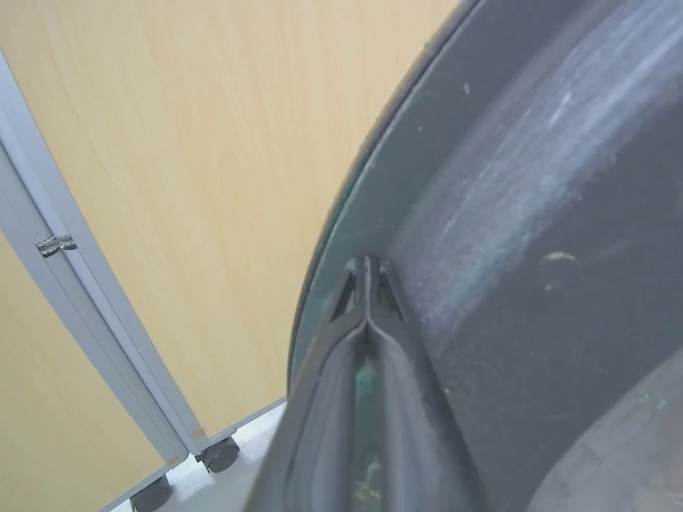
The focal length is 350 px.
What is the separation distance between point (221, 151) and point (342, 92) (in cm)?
18.1

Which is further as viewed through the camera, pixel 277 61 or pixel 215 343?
pixel 215 343

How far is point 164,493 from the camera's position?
2.143ft

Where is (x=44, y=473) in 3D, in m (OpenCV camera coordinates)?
(-0.429, 0.315, 0.520)

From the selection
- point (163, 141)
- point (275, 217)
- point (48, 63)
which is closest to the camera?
point (48, 63)

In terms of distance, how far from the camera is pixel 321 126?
1.619ft

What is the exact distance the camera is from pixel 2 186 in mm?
372

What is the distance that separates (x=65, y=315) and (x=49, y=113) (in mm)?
240

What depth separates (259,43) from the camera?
1.364 ft

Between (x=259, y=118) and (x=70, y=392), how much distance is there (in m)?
0.447

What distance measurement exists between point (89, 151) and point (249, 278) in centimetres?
25.4

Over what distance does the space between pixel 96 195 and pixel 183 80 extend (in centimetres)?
16.5

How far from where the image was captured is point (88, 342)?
0.479 metres

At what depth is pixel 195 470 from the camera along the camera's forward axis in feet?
2.238

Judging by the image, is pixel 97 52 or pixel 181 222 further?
pixel 181 222

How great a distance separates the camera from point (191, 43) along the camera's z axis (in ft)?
1.278

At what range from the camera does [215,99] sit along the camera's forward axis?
1.395ft

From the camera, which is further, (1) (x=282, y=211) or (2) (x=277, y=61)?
(1) (x=282, y=211)

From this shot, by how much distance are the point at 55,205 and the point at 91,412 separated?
1.002 ft

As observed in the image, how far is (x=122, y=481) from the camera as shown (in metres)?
0.591

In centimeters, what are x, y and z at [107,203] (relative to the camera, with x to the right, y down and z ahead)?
(-27.3, -6.1, 42.5)

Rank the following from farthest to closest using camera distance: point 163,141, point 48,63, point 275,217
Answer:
point 275,217 → point 163,141 → point 48,63

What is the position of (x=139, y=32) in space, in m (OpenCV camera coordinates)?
(-0.211, -0.234, 0.367)
